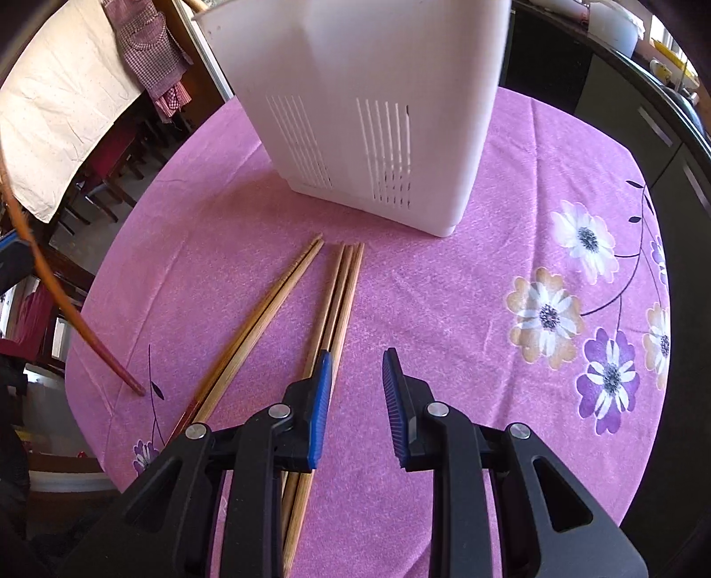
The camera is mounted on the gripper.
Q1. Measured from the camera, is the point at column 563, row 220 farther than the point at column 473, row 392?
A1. Yes

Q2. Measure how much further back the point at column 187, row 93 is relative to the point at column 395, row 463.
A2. 0.719 meters

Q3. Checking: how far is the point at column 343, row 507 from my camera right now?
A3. 0.122 meters

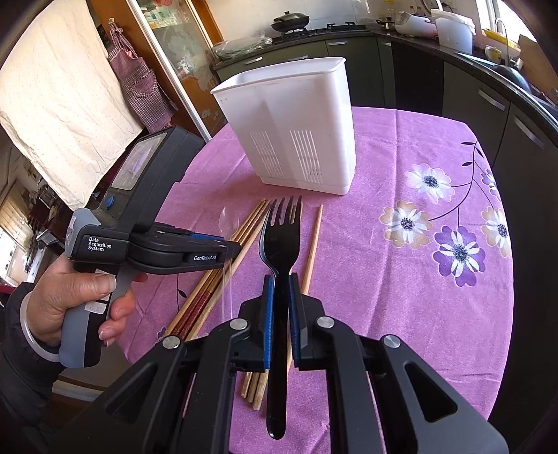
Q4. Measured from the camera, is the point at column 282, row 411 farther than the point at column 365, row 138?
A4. No

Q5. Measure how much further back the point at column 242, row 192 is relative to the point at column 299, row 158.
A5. 0.088 meters

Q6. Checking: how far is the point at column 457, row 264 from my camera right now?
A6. 0.162 meters

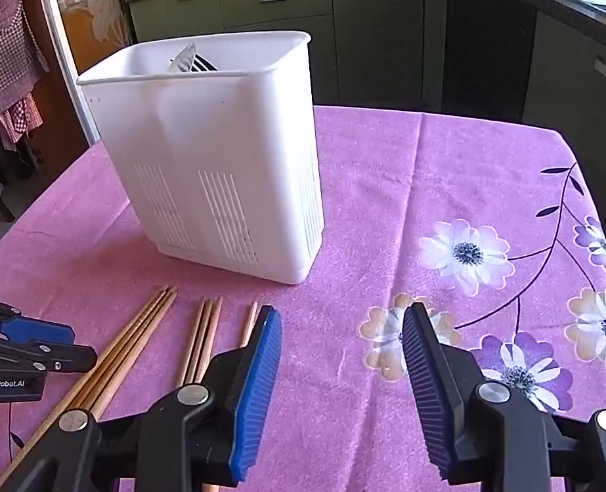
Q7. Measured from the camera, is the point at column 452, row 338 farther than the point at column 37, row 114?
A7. No

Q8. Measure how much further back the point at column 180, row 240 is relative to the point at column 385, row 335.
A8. 0.045 meters

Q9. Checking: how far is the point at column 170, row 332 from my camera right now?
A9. 0.266 meters

